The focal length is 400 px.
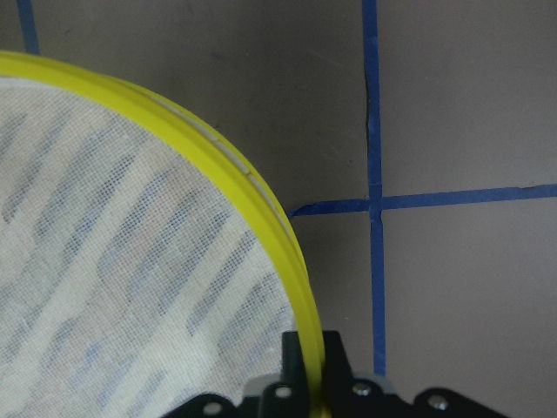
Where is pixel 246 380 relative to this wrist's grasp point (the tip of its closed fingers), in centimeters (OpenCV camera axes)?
(-2.6, 1.1, 0.6)

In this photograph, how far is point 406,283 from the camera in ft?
1.05

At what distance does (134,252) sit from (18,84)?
2.84 inches

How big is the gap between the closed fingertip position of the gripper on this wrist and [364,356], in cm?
19.7

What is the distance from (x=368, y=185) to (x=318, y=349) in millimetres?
191

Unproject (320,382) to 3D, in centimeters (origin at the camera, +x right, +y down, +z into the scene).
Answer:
(1.2, 5.8, 13.3)

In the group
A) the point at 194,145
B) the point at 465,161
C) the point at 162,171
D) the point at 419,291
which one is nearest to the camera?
the point at 194,145

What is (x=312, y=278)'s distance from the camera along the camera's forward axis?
1.053ft

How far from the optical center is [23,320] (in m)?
0.16

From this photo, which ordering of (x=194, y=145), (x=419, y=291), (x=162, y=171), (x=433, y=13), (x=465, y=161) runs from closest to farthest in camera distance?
(x=194, y=145) < (x=162, y=171) < (x=433, y=13) < (x=465, y=161) < (x=419, y=291)

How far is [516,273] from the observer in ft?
1.05

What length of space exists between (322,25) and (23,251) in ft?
0.75

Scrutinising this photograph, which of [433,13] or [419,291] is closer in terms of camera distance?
[433,13]

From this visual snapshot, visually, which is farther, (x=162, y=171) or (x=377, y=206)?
(x=377, y=206)

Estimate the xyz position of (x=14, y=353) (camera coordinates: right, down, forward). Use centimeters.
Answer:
(-10.9, 6.0, 16.2)

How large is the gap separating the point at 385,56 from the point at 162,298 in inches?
8.83

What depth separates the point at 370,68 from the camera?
28.6cm

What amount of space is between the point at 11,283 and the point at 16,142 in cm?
5.5

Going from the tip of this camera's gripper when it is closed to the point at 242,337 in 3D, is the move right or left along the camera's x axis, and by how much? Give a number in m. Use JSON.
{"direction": "left", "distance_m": 0.027}

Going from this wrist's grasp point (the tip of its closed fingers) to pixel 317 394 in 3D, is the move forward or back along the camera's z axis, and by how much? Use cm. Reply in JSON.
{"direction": "back", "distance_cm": 2.7}

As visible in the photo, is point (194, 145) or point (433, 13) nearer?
point (194, 145)

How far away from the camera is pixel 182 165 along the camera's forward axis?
0.483 ft

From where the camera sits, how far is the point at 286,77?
28.8cm

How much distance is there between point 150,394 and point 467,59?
28.5cm

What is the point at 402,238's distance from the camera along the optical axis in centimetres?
31.3

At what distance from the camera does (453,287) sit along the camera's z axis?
0.32 m

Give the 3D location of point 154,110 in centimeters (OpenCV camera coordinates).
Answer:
(-3.8, -2.8, 11.8)
